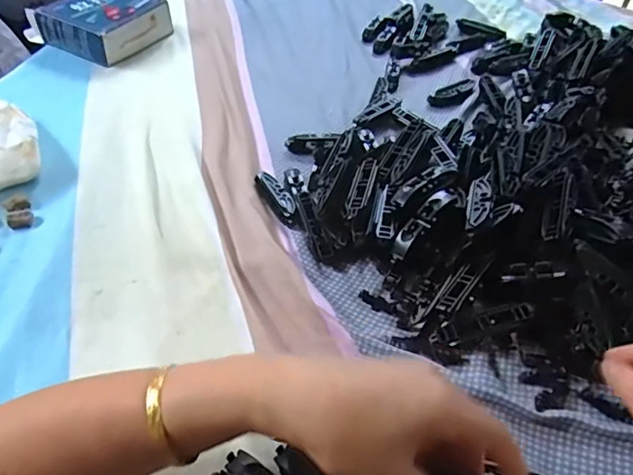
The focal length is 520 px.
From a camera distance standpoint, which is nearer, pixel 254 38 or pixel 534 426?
pixel 534 426

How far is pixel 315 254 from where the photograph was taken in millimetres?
483

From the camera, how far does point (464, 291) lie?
0.436m

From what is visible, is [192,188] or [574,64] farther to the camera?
[574,64]

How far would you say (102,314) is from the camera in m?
0.430

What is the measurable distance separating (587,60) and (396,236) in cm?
45.1

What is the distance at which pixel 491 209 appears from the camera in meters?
0.472

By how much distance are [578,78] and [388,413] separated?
0.633 m

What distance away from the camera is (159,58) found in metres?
0.765

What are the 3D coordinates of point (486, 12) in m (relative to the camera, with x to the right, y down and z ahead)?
(0.293, -0.388, 0.931)

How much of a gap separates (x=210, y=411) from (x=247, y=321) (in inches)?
6.70

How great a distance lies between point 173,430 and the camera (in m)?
0.263

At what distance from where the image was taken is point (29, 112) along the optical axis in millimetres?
637

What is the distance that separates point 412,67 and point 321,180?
1.071 feet

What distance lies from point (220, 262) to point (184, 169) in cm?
15.3

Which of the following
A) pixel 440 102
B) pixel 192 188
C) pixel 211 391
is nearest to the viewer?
pixel 211 391

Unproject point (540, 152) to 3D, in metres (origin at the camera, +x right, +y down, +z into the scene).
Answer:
(0.225, -0.086, 0.548)

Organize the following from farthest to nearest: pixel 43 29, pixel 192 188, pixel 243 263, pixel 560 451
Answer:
pixel 43 29, pixel 192 188, pixel 243 263, pixel 560 451

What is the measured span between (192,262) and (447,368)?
0.773 feet

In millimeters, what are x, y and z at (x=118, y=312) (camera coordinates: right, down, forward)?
(-167, 63, 432)

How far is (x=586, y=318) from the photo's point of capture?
0.423 meters

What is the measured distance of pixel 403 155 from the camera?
0.518m
